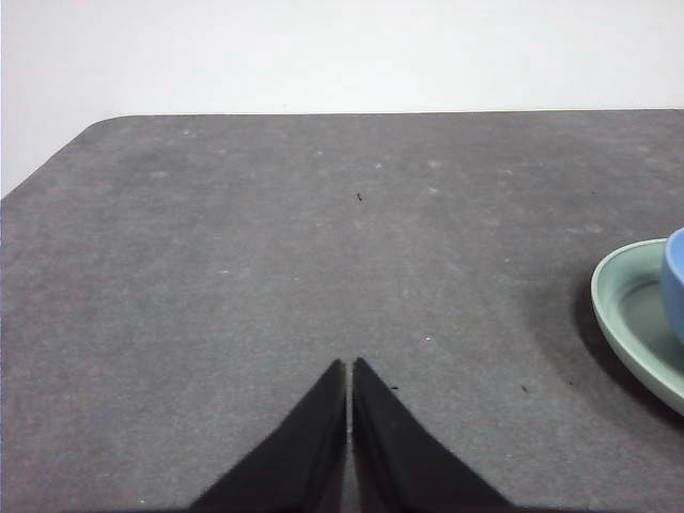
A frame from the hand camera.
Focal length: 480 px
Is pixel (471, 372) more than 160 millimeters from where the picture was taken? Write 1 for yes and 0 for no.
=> 1
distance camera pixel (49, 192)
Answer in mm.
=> 474 millimeters
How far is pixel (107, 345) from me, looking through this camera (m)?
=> 0.298 meters
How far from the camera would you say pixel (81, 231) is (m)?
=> 0.413 meters
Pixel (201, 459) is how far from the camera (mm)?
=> 234 millimeters
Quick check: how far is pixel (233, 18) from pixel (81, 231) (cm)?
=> 36.5 centimeters
